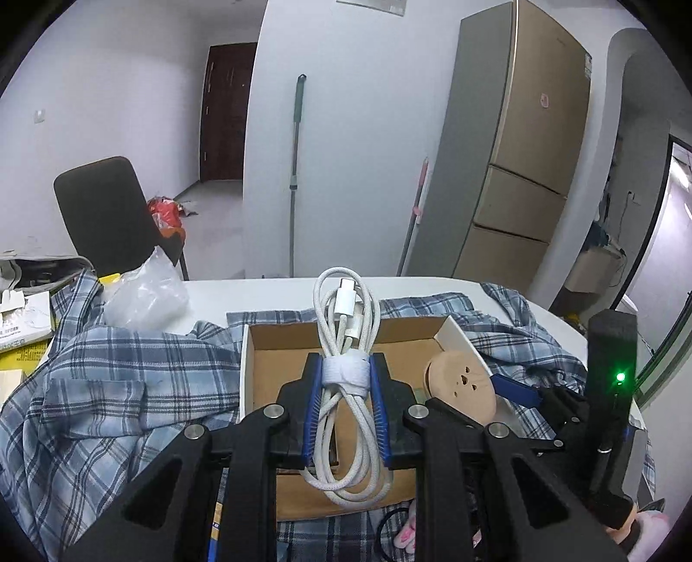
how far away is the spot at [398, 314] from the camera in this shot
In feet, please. about 1.2 ft
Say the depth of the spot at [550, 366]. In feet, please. about 0.9 ft
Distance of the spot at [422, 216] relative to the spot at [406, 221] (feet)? about 0.3 ft
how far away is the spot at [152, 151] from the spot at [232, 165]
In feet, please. about 5.1 ft
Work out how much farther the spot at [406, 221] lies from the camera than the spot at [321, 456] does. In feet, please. about 4.3 ft
